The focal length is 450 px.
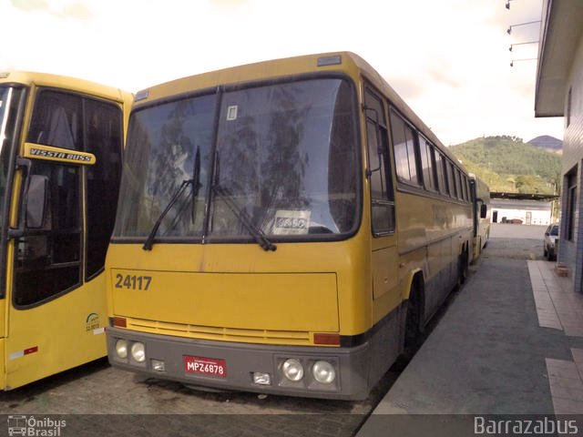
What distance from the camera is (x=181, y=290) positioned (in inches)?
145

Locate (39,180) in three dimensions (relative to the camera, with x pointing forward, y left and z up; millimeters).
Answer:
(4098, 2290, 344)

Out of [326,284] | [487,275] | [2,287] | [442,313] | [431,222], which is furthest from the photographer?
[487,275]

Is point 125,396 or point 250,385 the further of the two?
point 125,396

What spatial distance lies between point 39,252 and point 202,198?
1968 mm

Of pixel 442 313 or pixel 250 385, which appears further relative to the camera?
pixel 442 313

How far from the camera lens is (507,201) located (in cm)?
7538

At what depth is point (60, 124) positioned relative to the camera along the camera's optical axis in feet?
15.5

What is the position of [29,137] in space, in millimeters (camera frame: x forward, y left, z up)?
(4332, 2517, 784)

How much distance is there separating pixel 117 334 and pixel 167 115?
6.65 ft

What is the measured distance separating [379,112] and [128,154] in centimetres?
241

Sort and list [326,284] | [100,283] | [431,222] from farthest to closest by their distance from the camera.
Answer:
[431,222]
[100,283]
[326,284]

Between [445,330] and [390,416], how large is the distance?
10.1 feet

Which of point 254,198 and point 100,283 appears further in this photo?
point 100,283

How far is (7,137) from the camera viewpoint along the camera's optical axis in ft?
13.8

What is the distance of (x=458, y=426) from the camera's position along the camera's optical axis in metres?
3.76

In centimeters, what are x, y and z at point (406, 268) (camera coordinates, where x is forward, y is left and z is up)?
(466, -119, -51)

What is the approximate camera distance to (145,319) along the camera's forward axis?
3885mm

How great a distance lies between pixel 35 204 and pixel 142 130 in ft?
3.83

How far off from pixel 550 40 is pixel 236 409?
43.2ft

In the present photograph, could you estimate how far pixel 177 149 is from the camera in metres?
3.97

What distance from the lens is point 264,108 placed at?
3.71 meters

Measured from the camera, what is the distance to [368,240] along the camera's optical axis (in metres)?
3.39
